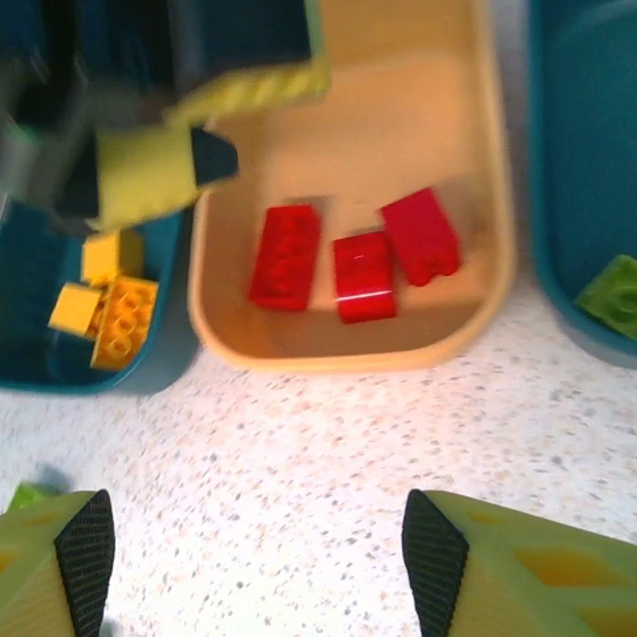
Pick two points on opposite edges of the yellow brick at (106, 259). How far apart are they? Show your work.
True size ≈ 4.5 cm
Opposite edges: (81, 264), (142, 252)
Size in the image = sqrt((142 - 81)^2 + (264 - 252)^2) = 62 px
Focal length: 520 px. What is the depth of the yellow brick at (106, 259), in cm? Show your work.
Depth = focal length * true size / size in the image = 520 * 4.5 / 62 = 37.7 cm
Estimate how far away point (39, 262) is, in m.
0.409
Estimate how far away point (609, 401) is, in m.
0.248
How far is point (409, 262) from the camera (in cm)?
27.8
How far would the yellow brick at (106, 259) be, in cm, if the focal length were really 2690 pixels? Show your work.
Depth = focal length * true size / size in the image = 2690 * 4.5 / 62 = 195.2 cm
